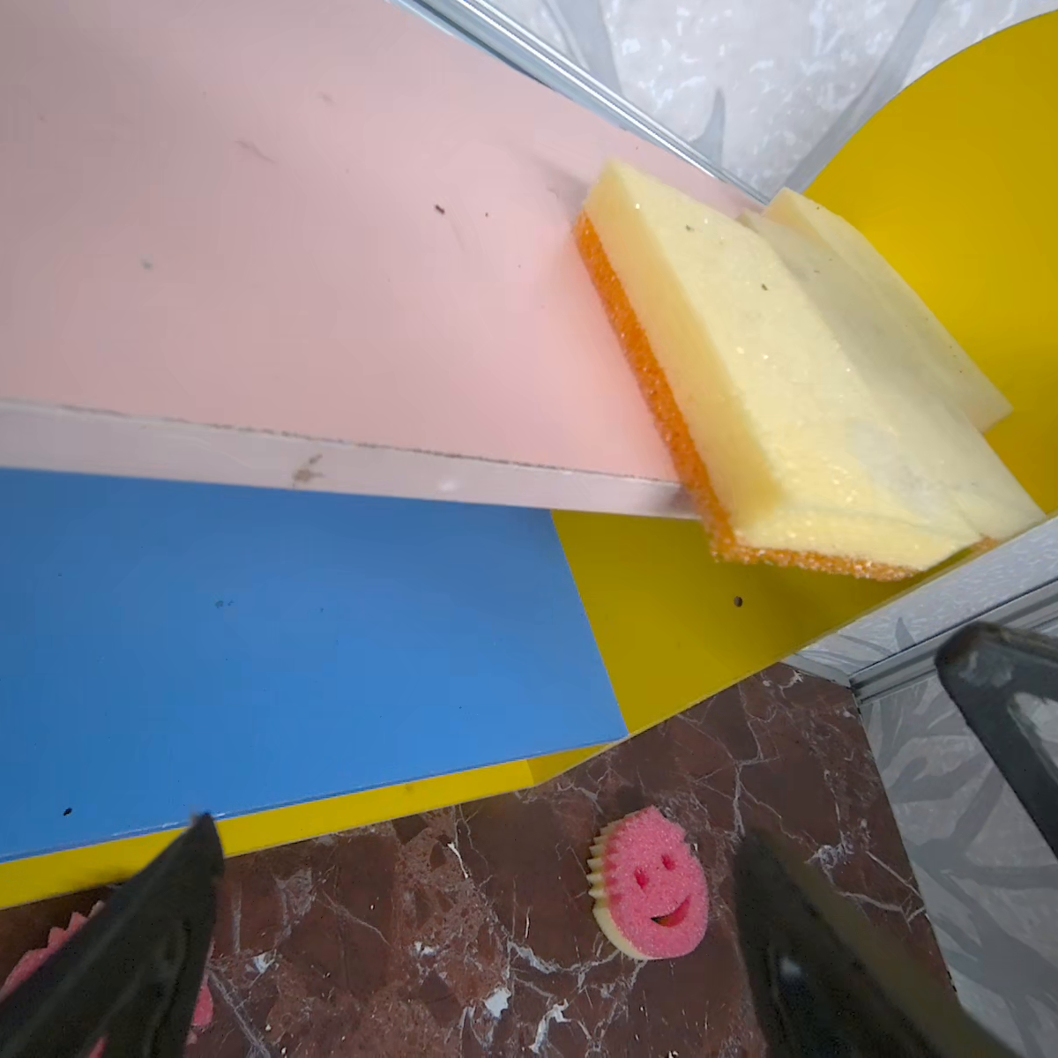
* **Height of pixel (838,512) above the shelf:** 2.2 centimeters.
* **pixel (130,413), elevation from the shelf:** 0.0 centimeters.
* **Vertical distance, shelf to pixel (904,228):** 3.4 centimeters.
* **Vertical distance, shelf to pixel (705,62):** 2.1 centimeters.
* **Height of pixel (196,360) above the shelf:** 0.0 centimeters.
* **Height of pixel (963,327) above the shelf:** 2.7 centimeters.
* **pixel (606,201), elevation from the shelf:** 1.7 centimeters.
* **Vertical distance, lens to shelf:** 7.0 centimeters.
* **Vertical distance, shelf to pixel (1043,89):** 9.5 centimeters.
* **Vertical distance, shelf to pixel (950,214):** 4.9 centimeters.
